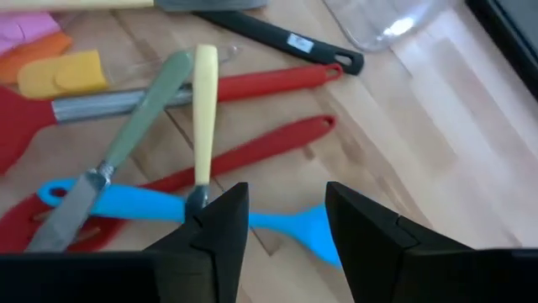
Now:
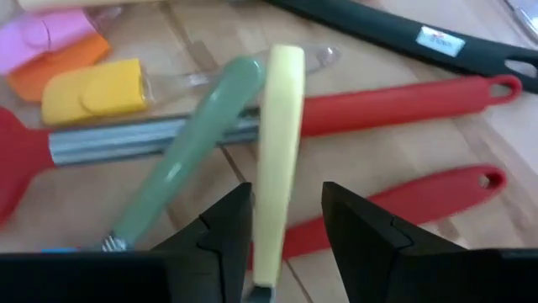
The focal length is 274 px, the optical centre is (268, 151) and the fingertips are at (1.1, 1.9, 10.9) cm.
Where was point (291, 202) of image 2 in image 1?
[214, 140]
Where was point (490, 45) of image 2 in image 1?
[327, 46]
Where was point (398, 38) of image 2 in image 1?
[276, 40]
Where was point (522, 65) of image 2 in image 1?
[344, 58]
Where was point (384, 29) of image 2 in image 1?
[268, 35]
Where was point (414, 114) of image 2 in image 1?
[285, 86]
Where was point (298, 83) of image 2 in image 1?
[214, 68]
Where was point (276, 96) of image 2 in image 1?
[201, 76]
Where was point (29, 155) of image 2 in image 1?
[32, 116]
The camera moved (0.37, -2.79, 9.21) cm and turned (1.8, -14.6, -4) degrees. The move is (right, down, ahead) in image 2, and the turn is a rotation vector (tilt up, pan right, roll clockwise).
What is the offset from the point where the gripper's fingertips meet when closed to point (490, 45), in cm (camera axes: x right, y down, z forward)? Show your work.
In image 1: (327, 46)
Lens distortion: small
Corrected for the turn = (327, 46) rotated by (-1.8, 14.6, 4) degrees = (413, 53)
Shift in x = 413 - 490 = -77 px
Pixels from centre = 413 - 268 = 145 px
Depth = (focal length * move right - pixels from centre * move ahead) / shift = (274 * 0.37 - 145 * 9.21) / (-77) = (101.38 - 1335.45) / (-77) = -1234.07 / (-77) = 16.0 cm
Right of the camera: about 13.1 cm
Down from the camera: about -6.4 cm
From the fingertips = (right, down, depth) - fingertips = (13.1, -6.4, 16.0) - (1.1, 1.9, 10.9) = (12.0, -8.3, 5.1) cm
Between the fingers? no
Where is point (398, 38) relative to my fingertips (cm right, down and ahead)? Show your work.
In image 1: (276, 40)
Lens distortion: small
Corrected for the turn = (276, 40) rotated by (-1.8, 14.6, 4) degrees = (355, 49)
Shift in x = 355 - 398 = -43 px
Pixels from centre = 355 - 268 = 87 px
Depth = (focal length * move right - pixels from centre * move ahead) / shift = (274 * 0.37 - 87 * 9.21) / (-43) = (101.38 - 801.27) / (-43) = -699.89 / (-43) = 16.3 cm
Right of the camera = (x - centre x) * depth / focal length = (398 - 268) * 16.3 / 274 = 7.7 cm
Down from the camera = (y - centre y) * depth / focal length = (38 - 151) * 16.3 / 274 = -6.7 cm
From the fingertips = (right, down, depth) - fingertips = (7.7, -6.7, 16.3) - (1.1, 1.9, 10.9) = (6.6, -8.6, 5.4) cm
Between the fingers? no
